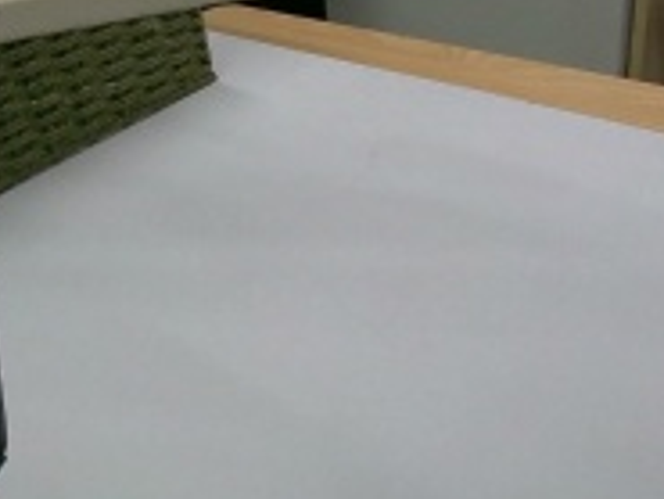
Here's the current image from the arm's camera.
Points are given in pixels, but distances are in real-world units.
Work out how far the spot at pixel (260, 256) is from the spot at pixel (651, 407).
Between the spot at pixel (260, 256) and the spot at pixel (651, 407), the distance is 19.1 cm.

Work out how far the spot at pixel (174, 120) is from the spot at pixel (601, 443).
Between the spot at pixel (174, 120) and the spot at pixel (601, 443), the distance is 35.9 cm.

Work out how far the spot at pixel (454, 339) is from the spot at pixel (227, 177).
Between the spot at pixel (454, 339) and the spot at pixel (227, 177), the distance is 18.9 cm.

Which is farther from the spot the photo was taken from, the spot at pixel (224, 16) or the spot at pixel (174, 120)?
Comparing how far the spot at pixel (224, 16) and the spot at pixel (174, 120) are from the camera, the farther is the spot at pixel (224, 16).

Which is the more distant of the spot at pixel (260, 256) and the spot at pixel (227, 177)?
Between the spot at pixel (260, 256) and the spot at pixel (227, 177), the greater distance from the camera belongs to the spot at pixel (227, 177).

